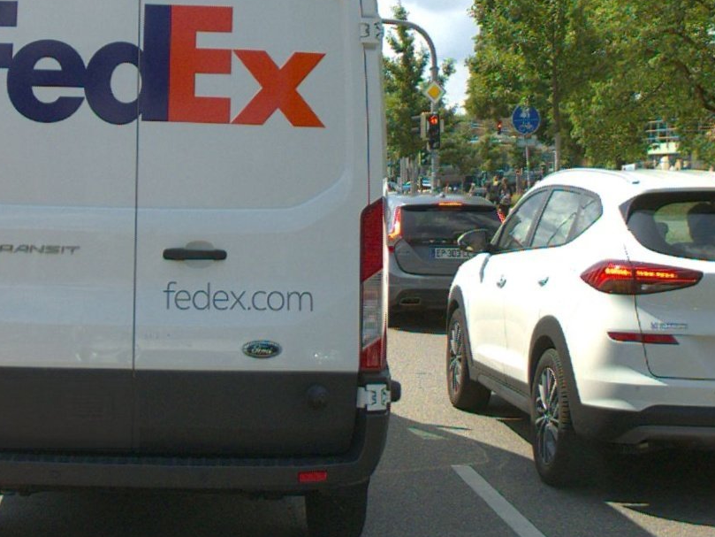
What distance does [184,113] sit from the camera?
5243 millimetres

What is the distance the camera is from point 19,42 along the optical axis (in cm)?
523

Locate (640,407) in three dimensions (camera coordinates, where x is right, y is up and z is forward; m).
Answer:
(1.36, -0.64, 7.19)

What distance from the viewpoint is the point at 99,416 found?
17.1 ft

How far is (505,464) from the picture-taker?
8290mm

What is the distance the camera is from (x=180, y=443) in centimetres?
523

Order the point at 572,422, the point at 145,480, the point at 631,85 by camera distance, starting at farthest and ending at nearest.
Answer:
the point at 631,85
the point at 572,422
the point at 145,480

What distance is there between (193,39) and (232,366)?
46.3 inches

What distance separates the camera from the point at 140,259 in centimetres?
525

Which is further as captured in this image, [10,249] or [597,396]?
[597,396]

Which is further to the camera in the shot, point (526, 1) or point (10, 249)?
point (526, 1)

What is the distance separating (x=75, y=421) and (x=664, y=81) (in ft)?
113

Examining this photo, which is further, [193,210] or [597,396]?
[597,396]

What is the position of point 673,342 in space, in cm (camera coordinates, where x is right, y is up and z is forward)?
(151, -34, 716)

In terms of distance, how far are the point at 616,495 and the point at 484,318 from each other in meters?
2.51

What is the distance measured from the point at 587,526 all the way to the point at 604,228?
1.61 meters

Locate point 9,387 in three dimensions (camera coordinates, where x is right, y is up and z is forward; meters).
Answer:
(-1.28, -0.42, 5.19)

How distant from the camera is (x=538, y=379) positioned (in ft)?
27.2

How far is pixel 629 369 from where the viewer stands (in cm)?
722

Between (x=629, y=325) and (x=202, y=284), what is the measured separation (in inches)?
106

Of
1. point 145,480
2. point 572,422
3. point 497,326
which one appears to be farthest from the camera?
point 497,326

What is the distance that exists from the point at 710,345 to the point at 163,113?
3154mm

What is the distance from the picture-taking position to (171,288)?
5.24 m
